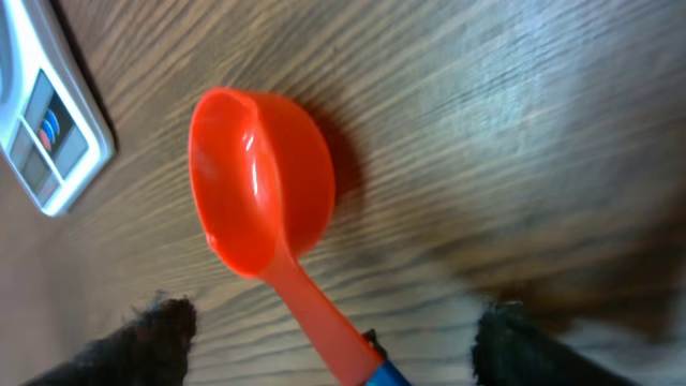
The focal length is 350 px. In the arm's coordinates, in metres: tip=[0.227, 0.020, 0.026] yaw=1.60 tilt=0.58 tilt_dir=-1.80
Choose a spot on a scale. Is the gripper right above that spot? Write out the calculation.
Scale: pixel (56, 135)
Going straight down, the gripper lands at: (339, 319)
Gap right in the image ≈ -0.244 m
Gap up in the image ≈ 0.030 m
Image right, in the arm's axes = (cos(yaw), sin(yaw)) = (cos(1.60), sin(1.60)) = (-0.029, 1.000)
Image up, in the arm's axes = (-sin(yaw), cos(yaw)) = (-1.000, -0.029)
Move = gap right × image right + gap up × image up = -0.244 × (-0.029, 1.000) + 0.030 × (-1.000, -0.029) = (-0.023, -0.245) m
Target = tip + move = (0.227, 0.020) + (-0.023, -0.245) = (0.204, -0.225) m
Length of the move = √((-0.023)² + (-0.245)²) = 0.246 m
Lined up (within 0.02 m)? 0.246 ≥ 0.02, so no
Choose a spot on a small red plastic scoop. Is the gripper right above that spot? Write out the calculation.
Small red plastic scoop: pixel (239, 127)
Going straight down, the gripper lands at: (339, 319)
Gap right in the image ≈ -0.057 m
Gap up in the image ≈ 0.047 m
Image right, in the arm's axes = (cos(yaw), sin(yaw)) = (cos(1.60), sin(1.60)) = (-0.029, 1.000)
Image up, in the arm's axes = (-sin(yaw), cos(yaw)) = (-1.000, -0.029)
Move = gap right × image right + gap up × image up = -0.057 × (-0.029, 1.000) + 0.047 × (-1.000, -0.029) = (-0.045, -0.058) m
Target = tip + move = (0.227, 0.020) + (-0.045, -0.058) = (0.182, -0.038) m
Length of the move = √((-0.045)² + (-0.058)²) = 0.073 m
Lined up (within 0.02 m)? 0.073 ≥ 0.02, so no
